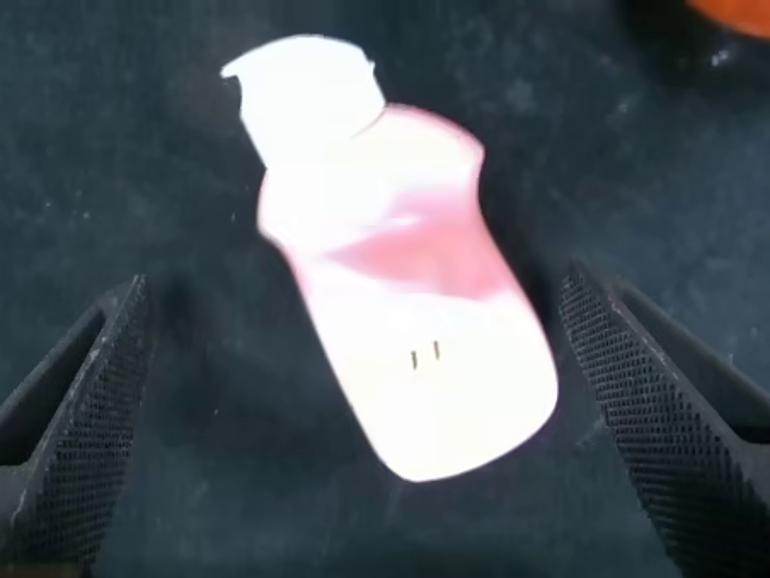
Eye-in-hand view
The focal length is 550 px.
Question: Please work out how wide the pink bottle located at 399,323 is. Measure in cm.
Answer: 4.4

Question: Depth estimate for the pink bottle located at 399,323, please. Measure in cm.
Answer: 12.5

